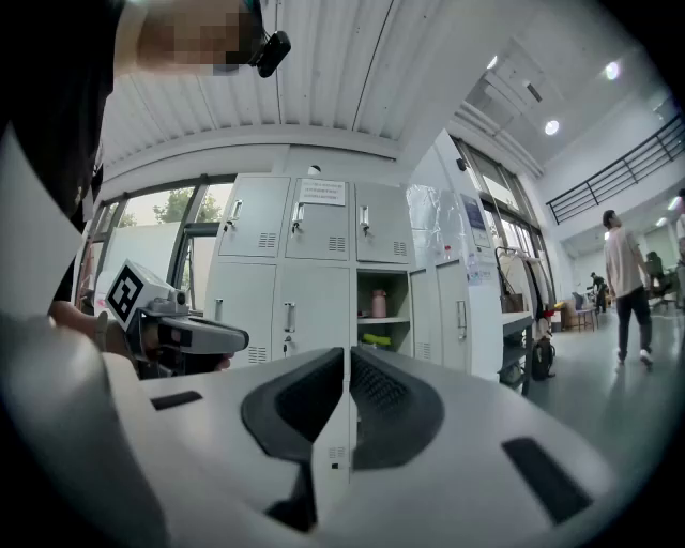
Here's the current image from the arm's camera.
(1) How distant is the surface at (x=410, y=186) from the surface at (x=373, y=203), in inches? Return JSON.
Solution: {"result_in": 14.8}
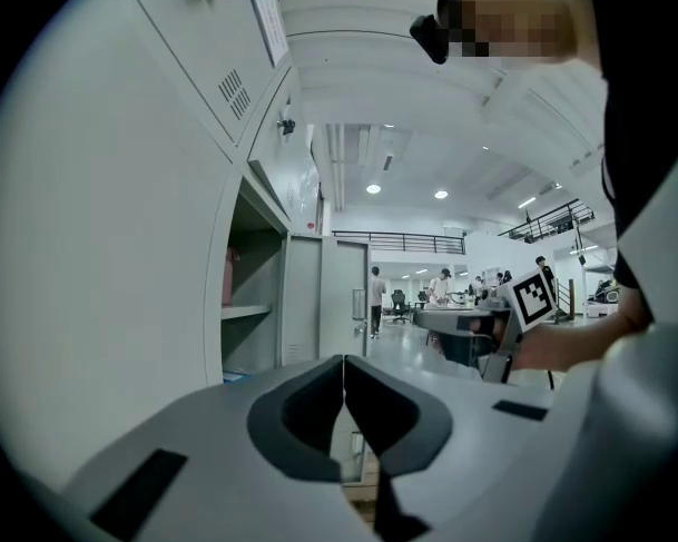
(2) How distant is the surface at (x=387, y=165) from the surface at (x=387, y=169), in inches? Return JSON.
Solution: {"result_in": 7.9}
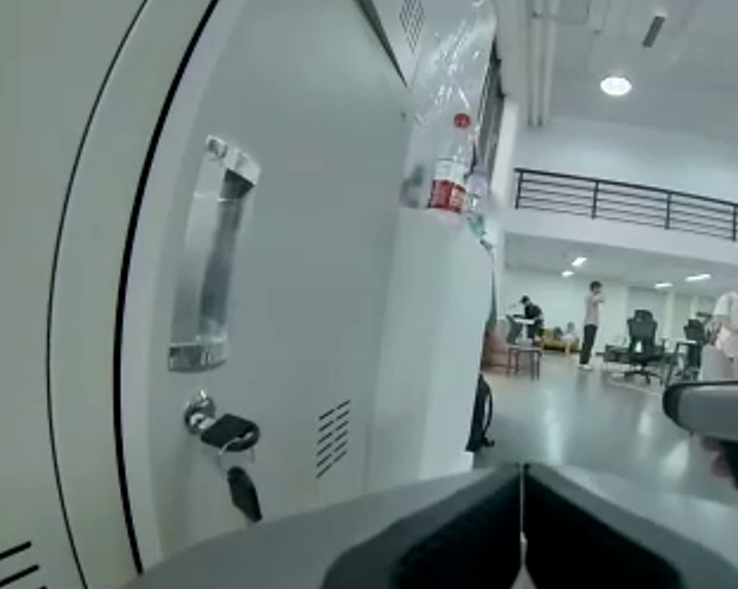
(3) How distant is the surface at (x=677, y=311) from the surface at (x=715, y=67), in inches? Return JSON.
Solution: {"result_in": 153.9}
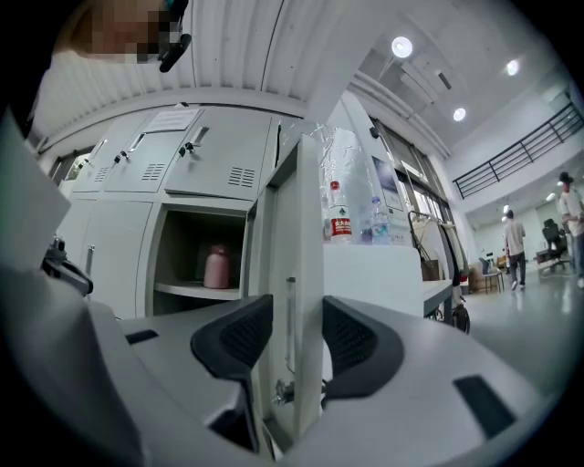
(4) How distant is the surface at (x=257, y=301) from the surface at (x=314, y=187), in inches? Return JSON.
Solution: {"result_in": 4.0}
